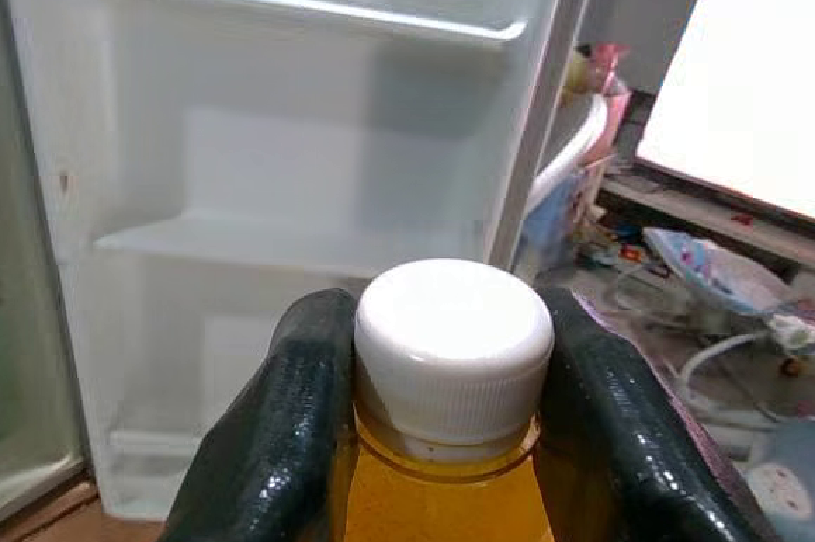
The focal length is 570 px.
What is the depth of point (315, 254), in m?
0.518
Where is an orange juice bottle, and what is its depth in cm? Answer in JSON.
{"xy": [447, 541], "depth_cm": 8.8}
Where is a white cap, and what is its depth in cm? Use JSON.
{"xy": [454, 336], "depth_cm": 7.5}
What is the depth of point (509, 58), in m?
0.415
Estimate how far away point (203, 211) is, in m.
0.534
